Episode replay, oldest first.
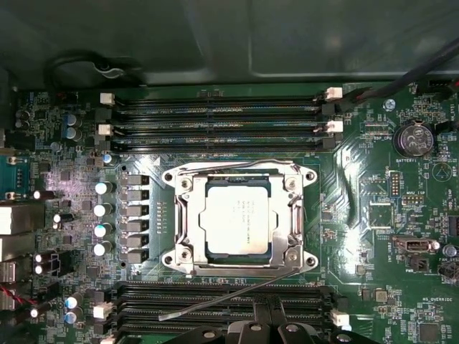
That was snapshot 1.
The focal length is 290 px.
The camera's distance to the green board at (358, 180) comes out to 0.188 m.
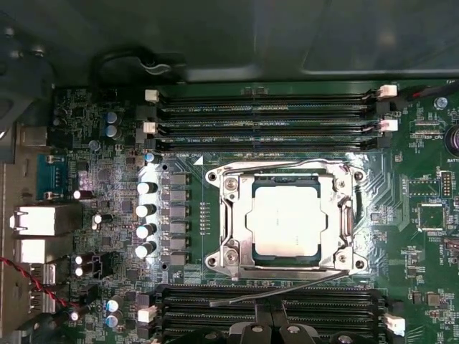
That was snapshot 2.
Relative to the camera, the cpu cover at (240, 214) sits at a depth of 0.177 m.
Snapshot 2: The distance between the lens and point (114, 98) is 0.188 m.
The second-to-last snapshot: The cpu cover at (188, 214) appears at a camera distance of 0.181 m.
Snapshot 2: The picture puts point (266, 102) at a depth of 0.181 m.
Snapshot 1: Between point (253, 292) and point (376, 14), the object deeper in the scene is point (253, 292).
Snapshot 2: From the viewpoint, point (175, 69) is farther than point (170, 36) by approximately 0.032 m.
